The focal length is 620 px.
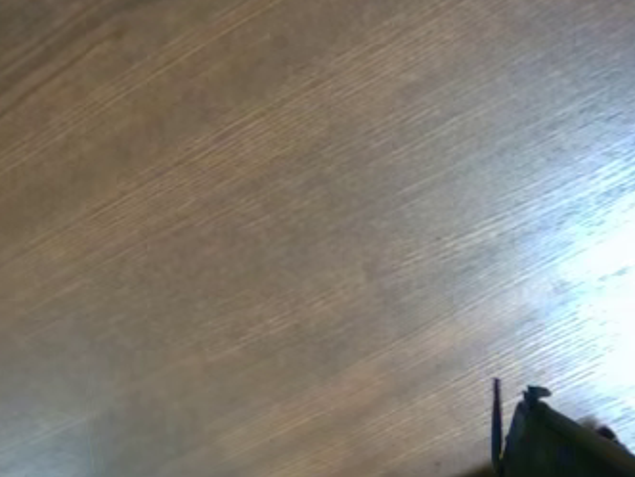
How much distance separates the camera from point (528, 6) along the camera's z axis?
318 millimetres

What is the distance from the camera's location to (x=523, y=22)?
0.32 m

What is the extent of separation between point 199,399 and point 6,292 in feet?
0.43

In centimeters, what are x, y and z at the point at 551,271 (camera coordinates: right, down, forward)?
(12.0, 1.6, 35.5)

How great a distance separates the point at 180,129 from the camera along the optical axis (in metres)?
0.32

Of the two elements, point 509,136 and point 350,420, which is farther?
point 350,420

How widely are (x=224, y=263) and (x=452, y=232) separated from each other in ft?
0.40

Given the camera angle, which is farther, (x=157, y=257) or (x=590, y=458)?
(x=157, y=257)

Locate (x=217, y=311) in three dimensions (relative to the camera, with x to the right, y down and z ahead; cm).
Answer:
(-5.8, 4.1, 35.2)

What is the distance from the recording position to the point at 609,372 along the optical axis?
0.37 metres

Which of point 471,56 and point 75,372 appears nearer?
point 471,56

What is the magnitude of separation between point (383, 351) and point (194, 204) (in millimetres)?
134

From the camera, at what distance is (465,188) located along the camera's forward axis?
1.116 feet

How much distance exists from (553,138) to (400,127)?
76 mm

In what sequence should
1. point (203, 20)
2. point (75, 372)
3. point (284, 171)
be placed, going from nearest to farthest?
1. point (203, 20)
2. point (284, 171)
3. point (75, 372)

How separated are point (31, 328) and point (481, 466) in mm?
273

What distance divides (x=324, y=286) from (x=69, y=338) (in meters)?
0.15

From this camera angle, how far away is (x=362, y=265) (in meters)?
0.35

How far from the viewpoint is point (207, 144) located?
326 mm

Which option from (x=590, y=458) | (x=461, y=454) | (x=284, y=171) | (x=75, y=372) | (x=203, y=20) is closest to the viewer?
(x=590, y=458)

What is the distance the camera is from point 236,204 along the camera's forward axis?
336 mm

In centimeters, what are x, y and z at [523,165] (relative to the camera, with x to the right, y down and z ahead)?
(10.3, -3.8, 33.9)

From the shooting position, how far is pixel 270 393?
36.7 centimetres
